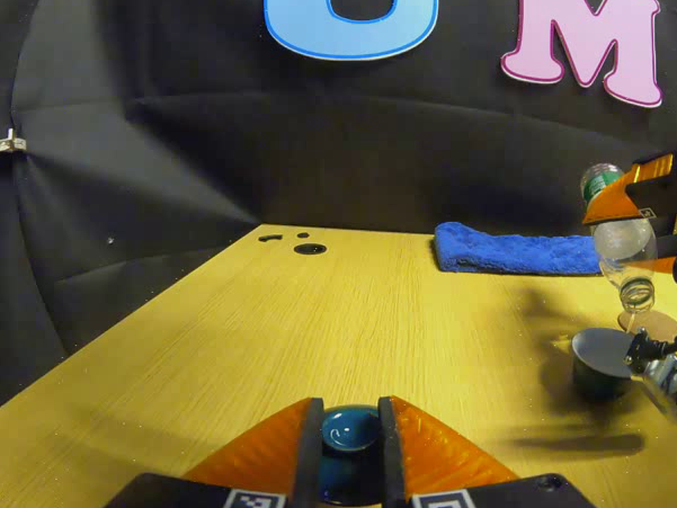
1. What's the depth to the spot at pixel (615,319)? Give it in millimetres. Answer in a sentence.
From the lens, the spot at pixel (615,319) is about 334 millimetres away.
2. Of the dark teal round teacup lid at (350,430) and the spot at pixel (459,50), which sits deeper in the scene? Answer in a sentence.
Of the dark teal round teacup lid at (350,430) and the spot at pixel (459,50), the more remote from the camera is the spot at pixel (459,50).
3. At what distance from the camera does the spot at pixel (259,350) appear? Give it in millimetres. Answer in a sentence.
The distance from the camera to the spot at pixel (259,350) is 302 millimetres.
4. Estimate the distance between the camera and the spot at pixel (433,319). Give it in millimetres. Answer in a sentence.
The range from the camera to the spot at pixel (433,319) is 368 millimetres.
